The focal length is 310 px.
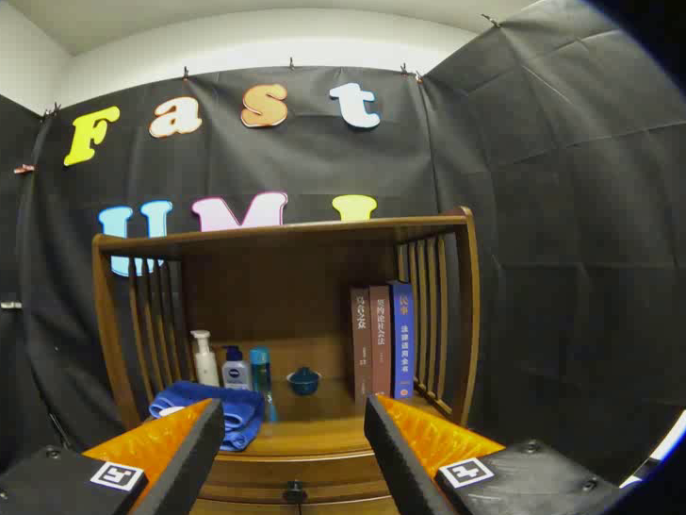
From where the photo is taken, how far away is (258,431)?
1.422ft

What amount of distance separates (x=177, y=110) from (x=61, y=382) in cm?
143.4

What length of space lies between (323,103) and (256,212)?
636 mm

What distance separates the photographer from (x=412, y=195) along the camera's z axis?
46.73 inches

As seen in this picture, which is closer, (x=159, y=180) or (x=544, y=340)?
(x=544, y=340)

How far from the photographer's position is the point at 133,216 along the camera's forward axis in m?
0.946

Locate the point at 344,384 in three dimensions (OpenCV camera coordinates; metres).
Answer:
(0.012, 0.337, 0.666)

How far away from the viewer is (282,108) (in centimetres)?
112.7

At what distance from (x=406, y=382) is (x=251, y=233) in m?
0.444

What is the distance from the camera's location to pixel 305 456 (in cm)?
36.3

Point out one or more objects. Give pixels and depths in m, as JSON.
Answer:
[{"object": "small dark knob", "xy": [294, 491], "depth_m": 0.346}, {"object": "countertop", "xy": [311, 437], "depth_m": 0.423}]

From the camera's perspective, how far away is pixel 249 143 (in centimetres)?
107.6

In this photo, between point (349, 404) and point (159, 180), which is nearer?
point (349, 404)

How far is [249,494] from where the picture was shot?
344mm

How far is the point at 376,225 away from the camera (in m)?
0.400

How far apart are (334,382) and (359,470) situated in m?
0.313

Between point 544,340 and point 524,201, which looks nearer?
point 544,340

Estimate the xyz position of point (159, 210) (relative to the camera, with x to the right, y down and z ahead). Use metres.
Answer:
(-0.658, -0.208, 0.973)
